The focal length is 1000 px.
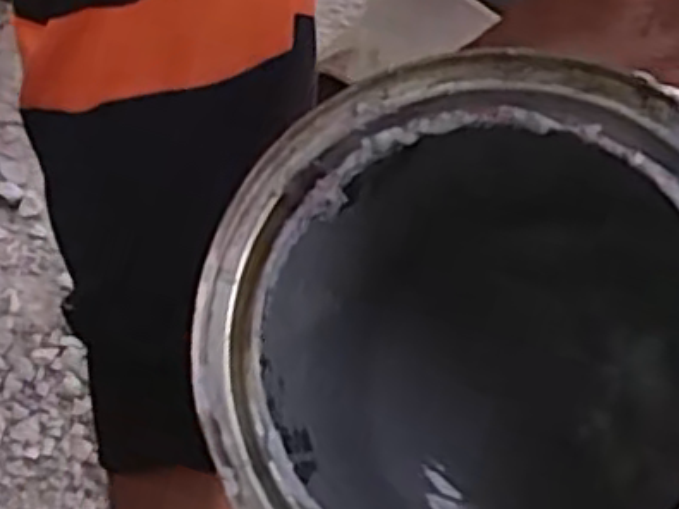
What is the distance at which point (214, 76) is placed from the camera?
28.3 cm

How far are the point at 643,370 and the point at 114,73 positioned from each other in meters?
0.160

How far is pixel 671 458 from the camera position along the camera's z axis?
0.868 feet

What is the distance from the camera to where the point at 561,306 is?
278mm

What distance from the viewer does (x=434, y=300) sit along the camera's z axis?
0.282 meters

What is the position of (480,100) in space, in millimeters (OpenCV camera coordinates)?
(25, -28, 186)

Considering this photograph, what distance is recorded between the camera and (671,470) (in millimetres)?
263

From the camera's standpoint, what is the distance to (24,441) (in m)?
0.570

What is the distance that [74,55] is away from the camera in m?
0.265

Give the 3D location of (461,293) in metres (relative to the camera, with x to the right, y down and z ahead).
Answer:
(0.033, 0.010, 0.282)

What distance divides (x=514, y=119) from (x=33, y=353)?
18.44 inches

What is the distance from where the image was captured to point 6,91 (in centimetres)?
65.6

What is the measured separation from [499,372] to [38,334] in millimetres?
388

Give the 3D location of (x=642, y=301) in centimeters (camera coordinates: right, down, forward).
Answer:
(7.7, 1.2, 27.3)

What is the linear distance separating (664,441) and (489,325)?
5.1 centimetres

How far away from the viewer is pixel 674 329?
26.9 cm
